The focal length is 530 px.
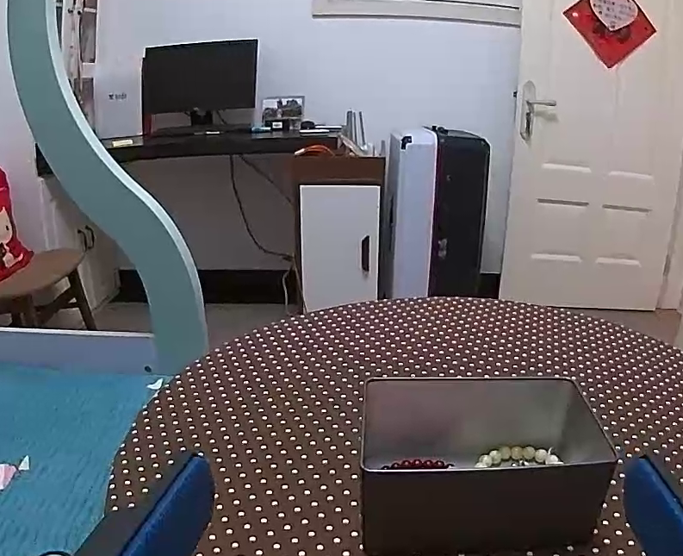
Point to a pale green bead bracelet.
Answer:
(517,458)

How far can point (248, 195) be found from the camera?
236.7 cm

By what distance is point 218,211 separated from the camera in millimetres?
2400

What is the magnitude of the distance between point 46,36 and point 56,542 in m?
0.79

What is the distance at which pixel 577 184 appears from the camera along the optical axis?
2136mm

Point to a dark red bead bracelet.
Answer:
(415, 465)

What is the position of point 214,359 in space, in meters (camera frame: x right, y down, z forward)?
(-0.125, 0.077, 0.500)

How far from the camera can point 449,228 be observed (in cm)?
187.9

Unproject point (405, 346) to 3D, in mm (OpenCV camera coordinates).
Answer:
(64, 68, 527)

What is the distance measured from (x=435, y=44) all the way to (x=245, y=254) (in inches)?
50.15

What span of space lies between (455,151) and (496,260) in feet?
2.51

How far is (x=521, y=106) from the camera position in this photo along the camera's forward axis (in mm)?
2053

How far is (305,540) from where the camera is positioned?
0.29 metres

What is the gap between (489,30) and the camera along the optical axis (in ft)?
6.79

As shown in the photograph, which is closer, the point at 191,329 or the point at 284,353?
the point at 284,353

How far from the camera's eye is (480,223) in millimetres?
1869

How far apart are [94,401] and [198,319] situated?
25.5 centimetres

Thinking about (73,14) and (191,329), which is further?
(73,14)

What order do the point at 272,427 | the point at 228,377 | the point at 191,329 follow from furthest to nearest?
the point at 191,329, the point at 228,377, the point at 272,427
